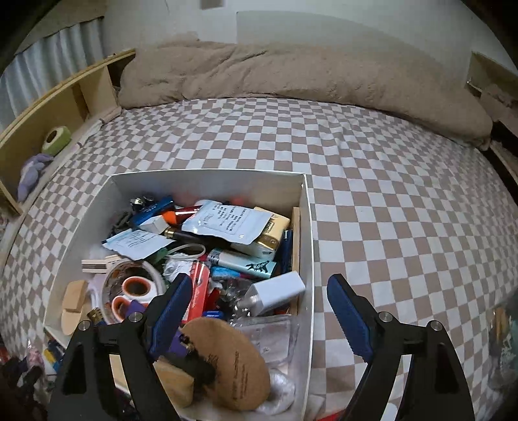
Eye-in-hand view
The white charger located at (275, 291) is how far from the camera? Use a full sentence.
In camera coordinates, the white charger located at (275, 291) has a depth of 0.175 m.

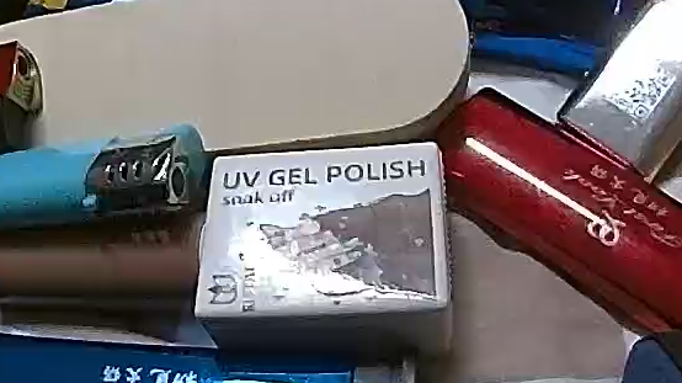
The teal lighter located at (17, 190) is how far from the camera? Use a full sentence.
In camera coordinates, the teal lighter located at (17, 190) has a depth of 0.125 m.

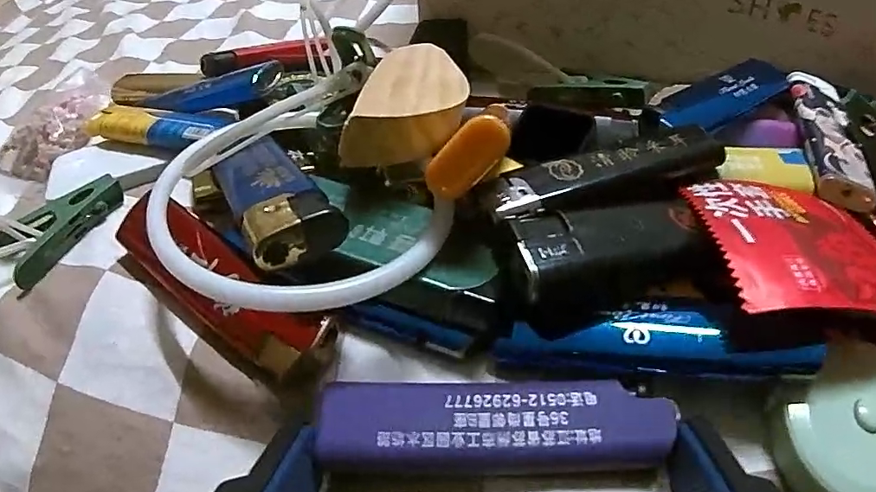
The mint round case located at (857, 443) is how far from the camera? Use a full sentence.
In camera coordinates, the mint round case located at (857, 443) has a depth of 0.101 m.

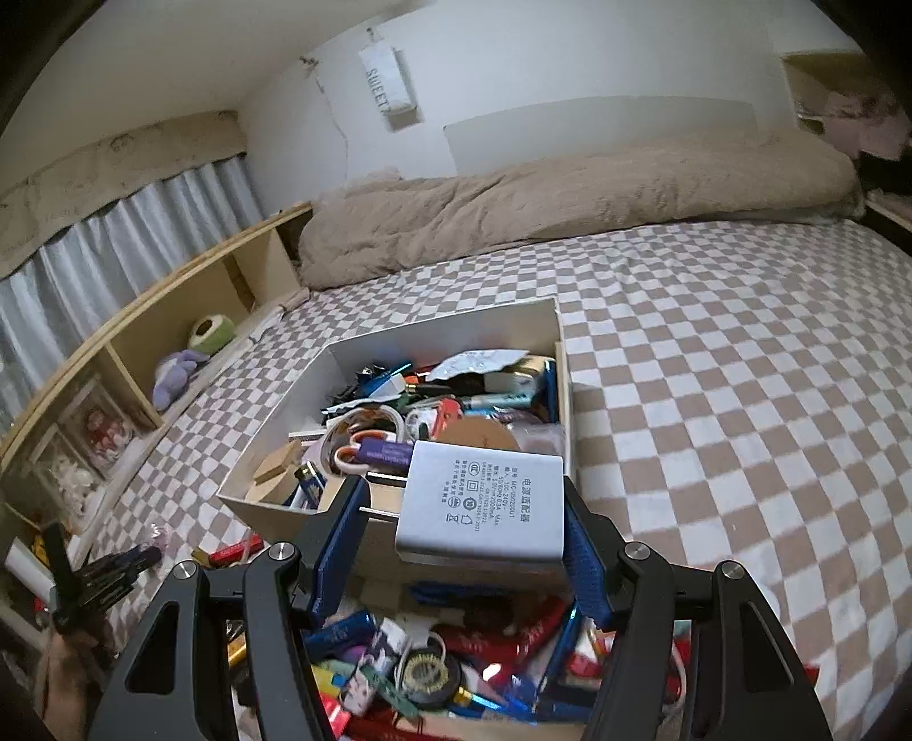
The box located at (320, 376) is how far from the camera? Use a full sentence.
In camera coordinates, the box located at (320, 376) has a depth of 0.435 m.

